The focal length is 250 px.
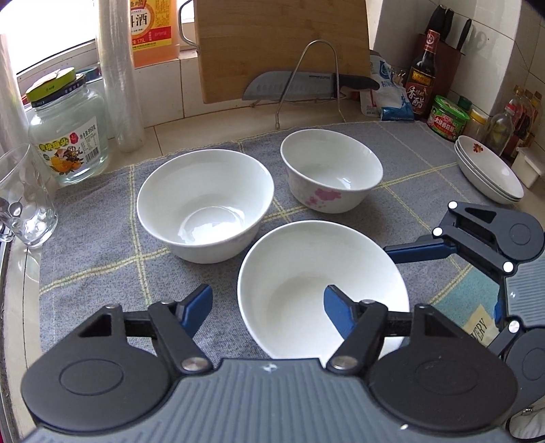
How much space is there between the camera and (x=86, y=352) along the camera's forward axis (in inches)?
2.10

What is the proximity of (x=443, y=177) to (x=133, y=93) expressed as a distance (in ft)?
1.644

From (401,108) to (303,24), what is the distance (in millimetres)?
284

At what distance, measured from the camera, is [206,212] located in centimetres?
24.3

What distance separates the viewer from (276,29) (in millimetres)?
300

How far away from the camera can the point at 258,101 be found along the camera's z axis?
1.410ft

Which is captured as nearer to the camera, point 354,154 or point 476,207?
point 476,207

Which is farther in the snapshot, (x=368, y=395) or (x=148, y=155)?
(x=148, y=155)

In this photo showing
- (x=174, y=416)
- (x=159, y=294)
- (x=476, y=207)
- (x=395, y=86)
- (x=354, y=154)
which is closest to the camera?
(x=174, y=416)

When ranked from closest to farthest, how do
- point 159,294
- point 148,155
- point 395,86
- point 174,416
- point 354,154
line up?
point 174,416 → point 159,294 → point 354,154 → point 148,155 → point 395,86

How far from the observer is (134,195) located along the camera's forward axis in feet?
0.847

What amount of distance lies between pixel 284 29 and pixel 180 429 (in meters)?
0.444

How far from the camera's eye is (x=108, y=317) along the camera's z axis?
0.083m

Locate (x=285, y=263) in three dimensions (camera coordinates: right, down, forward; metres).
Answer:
(0.011, 0.025, 0.181)

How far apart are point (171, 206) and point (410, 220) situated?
26.7 cm

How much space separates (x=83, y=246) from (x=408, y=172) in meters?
0.441

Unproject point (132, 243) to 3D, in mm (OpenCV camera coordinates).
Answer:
(-130, 14, 217)

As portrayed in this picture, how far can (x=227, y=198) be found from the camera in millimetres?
245

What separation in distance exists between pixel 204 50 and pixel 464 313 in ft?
1.455

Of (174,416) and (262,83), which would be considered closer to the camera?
(174,416)

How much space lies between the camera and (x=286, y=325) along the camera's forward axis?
6.59 inches

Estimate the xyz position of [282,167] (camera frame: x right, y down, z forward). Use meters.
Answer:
(0.016, -0.077, 0.312)

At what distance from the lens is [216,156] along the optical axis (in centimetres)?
23.0
